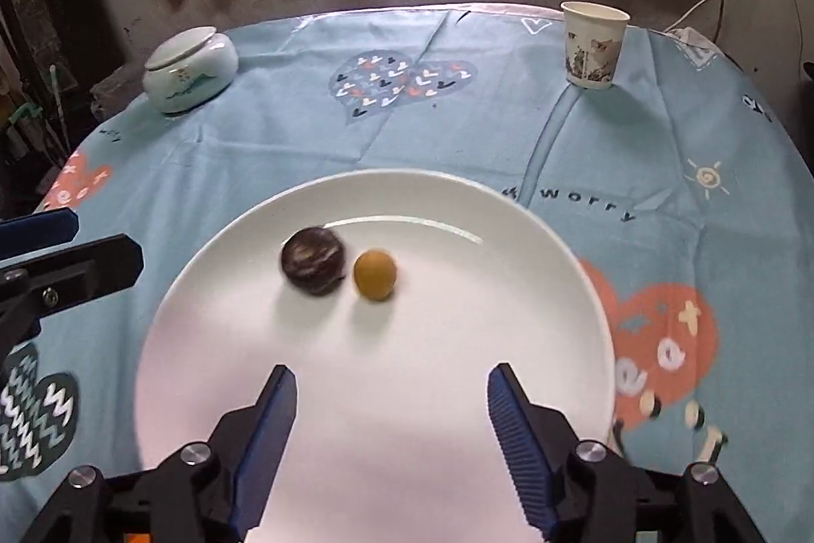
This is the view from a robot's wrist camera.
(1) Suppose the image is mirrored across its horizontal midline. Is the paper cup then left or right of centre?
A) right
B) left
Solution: A
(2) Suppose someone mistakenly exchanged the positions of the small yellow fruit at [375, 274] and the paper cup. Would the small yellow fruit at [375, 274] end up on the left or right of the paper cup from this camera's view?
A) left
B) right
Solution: B
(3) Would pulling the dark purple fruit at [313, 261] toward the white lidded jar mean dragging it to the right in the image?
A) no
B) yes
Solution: A
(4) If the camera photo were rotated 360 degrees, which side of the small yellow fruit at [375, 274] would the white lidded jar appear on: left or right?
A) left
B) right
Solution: A
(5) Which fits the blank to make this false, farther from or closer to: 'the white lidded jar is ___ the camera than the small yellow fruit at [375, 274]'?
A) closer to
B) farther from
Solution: A
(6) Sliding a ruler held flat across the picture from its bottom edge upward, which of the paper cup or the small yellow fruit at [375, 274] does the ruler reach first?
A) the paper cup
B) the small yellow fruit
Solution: B
